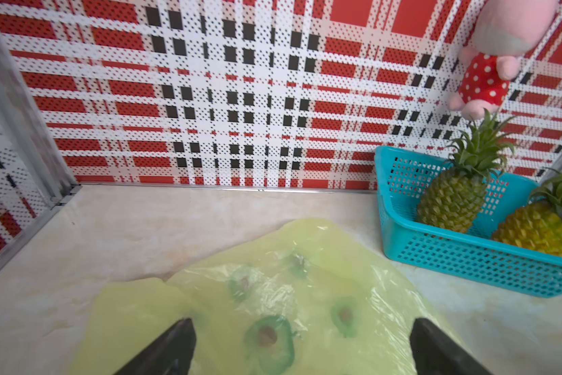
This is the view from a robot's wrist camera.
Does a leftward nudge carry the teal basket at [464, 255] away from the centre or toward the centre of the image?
toward the centre

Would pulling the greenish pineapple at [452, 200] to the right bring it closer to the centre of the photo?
no

